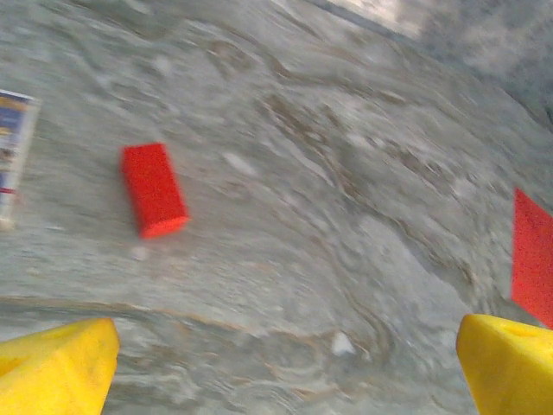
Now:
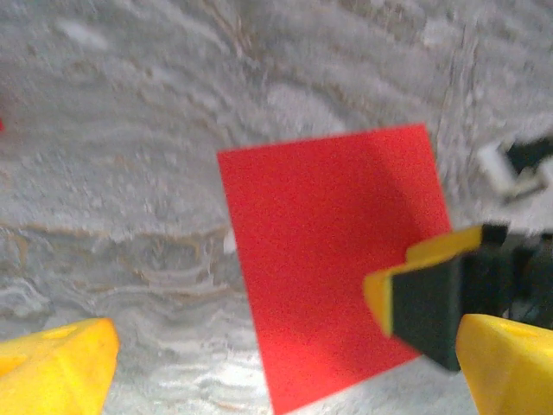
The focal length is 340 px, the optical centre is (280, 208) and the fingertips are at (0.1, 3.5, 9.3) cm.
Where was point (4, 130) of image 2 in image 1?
[179, 230]
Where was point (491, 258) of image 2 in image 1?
out of view
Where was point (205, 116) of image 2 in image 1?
[319, 235]
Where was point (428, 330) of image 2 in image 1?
out of view
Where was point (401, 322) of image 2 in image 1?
out of view
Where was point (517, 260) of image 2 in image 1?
out of view
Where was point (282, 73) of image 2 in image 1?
[368, 207]
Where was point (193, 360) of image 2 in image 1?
out of view
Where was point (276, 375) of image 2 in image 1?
out of view
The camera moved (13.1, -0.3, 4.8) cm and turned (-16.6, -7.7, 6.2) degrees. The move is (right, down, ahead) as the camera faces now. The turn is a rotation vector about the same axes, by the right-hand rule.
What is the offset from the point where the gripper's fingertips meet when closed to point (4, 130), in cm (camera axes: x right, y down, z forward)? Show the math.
In image 1: (179, 230)
Lens distortion: small
Corrected for the turn = (179, 230) rotated by (16.6, 7.7, -6.2) degrees = (223, 139)
Disparity in x = 223 - 4 = 219 px
Pixels from centre = 223 - 280 = -57 px
Depth = (focal length * move right - pixels from centre * move ahead) / disparity = (340 * 13.1 - (-57) * 4.8) / 219 = (4454 - (-273.6)) / 219 = 4727.6 / 219 = 21.6 cm
Right of the camera: about -17.8 cm
Down from the camera: about -5.0 cm
Offset = (right, down, depth) - fingertips = (-17.8, -5.0, 21.6) - (0.1, 3.5, 9.3) = (-17.9, -8.5, 12.3) cm
Between the fingers? no
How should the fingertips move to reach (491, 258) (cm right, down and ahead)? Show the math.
In image 1: out of view, so can't triangulate
Estimated depth: about 16.2 cm
Right of the camera = (x - centre x) * depth / focal length = (491 - 280) * 16.2 / 340 = 10.1 cm
Down from the camera = (y - centre y) * depth / focal length = (258 - 208) * 16.2 / 340 = 2.4 cm
Offset = (right, down, depth) - fingertips = (10.1, 2.4, 16.2) - (0.1, 3.5, 9.3) = (10.0, -1.1, 6.9) cm
Between the fingers? no
